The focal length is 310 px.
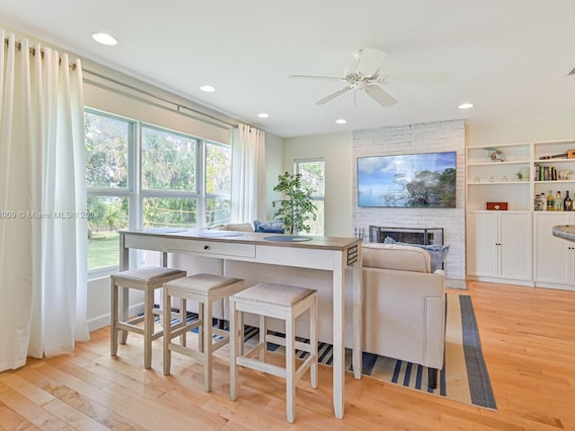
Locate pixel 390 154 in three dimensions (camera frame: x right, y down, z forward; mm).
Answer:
(1692, -1007, 4998)

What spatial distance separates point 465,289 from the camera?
4.15 metres

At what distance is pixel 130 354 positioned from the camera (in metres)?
2.37

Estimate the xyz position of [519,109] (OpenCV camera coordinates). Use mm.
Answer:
(3066, -1395, 3973)

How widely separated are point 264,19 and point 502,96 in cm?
300

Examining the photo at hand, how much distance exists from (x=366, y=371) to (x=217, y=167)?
3.35 metres

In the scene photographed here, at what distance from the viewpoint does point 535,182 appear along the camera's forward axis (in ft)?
14.0

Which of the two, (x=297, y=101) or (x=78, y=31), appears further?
(x=297, y=101)

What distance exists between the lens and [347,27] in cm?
217

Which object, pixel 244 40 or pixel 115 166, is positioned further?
pixel 115 166

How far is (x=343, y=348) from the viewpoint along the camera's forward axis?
5.53 ft

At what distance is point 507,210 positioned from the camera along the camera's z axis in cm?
444

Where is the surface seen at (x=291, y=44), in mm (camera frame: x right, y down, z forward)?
(29, -1354, 2414)

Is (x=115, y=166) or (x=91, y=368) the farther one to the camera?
(x=115, y=166)

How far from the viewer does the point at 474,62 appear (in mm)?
2666

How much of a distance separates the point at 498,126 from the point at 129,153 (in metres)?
5.09

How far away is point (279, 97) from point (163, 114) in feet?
4.42

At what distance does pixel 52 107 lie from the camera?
7.77 ft

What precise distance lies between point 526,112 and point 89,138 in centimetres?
528

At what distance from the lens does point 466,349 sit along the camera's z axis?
2.43m

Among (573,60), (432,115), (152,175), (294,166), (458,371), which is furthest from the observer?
(294,166)

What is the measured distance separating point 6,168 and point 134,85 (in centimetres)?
147

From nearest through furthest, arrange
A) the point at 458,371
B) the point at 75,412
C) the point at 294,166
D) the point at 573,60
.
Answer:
the point at 75,412 < the point at 458,371 < the point at 573,60 < the point at 294,166
